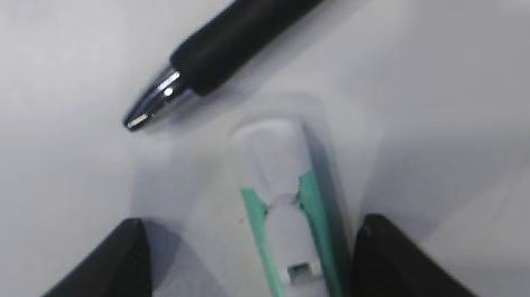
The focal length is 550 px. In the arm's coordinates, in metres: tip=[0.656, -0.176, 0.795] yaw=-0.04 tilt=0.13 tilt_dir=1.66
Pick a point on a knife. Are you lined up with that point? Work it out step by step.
Knife: pixel (293, 251)
Where the gripper would land: (249, 232)
Gap right in the picture ≈ 0.009 m
Gap up in the picture ≈ 0.001 m
Picture right, in the arm's axes = (cos(yaw), sin(yaw)) = (cos(-0.04), sin(-0.04)) = (0.999, -0.040)
Picture up, in the arm's axes = (-sin(yaw), cos(yaw)) = (0.040, 0.999)
Move = gap right · picture right + gap up · picture up = 0.009 · (0.999, -0.040) + 0.001 · (0.040, 0.999) = (0.009, 0.001) m
Goal = tip + move = (0.656, -0.176) + (0.009, 0.001) = (0.665, -0.175) m
Length of the move = √(0.009² + 0.001²) = 0.009 m
Lined up (within 0.02 m)? 0.009 < 0.02, so yes
